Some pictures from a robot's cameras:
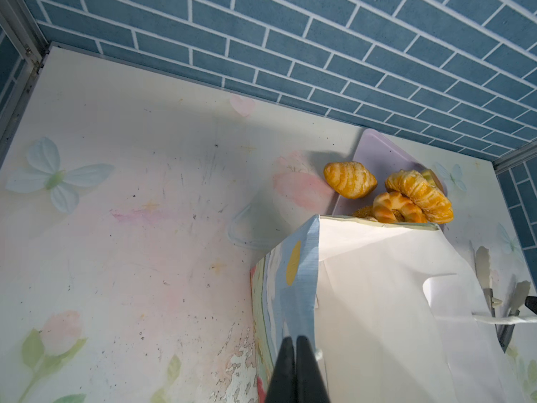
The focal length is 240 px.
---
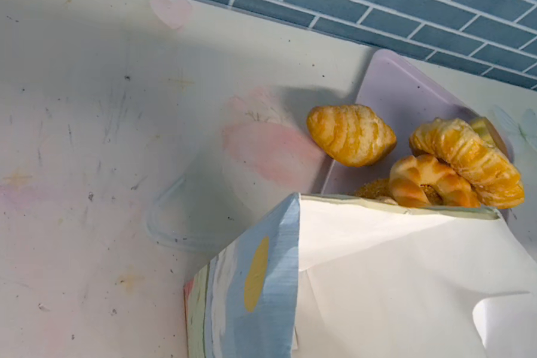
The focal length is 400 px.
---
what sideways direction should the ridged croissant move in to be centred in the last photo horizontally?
Left.
